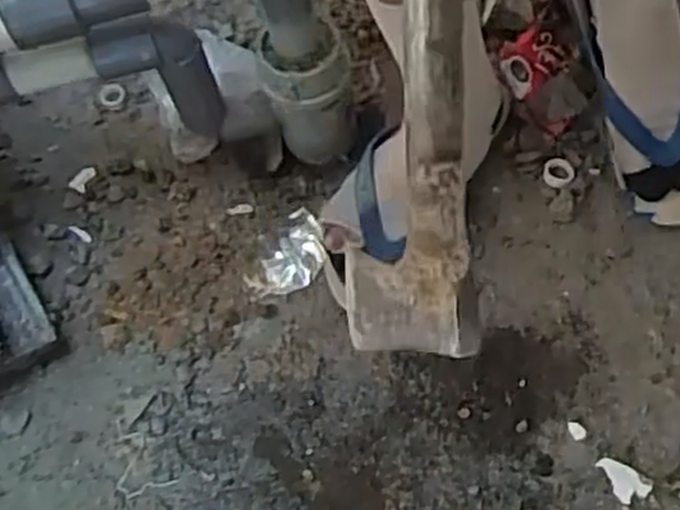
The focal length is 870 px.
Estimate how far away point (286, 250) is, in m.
0.753
